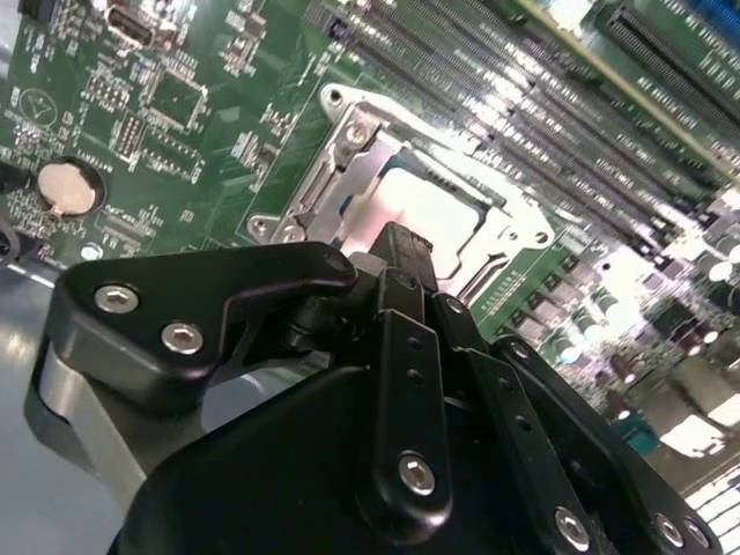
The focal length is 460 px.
Judging by eye, the spot at pixel (710, 468) is 7.7 inches from the camera.
Between the spot at pixel (710, 468) and the spot at pixel (435, 118), the distance is 7.5 inches.
In this image, the depth of the spot at pixel (593, 296) is roughly 7.7 inches.
Measured from the camera, the spot at pixel (385, 379) is 3.2 inches away.
The z-distance from the camera to the spot at pixel (564, 199) is 6.8 inches.
Ranking the spot at pixel (435, 118) and the spot at pixel (322, 340) by depth, the farther comes out as the spot at pixel (435, 118).
Looking through the camera, the spot at pixel (657, 28) is about 5.8 inches away.
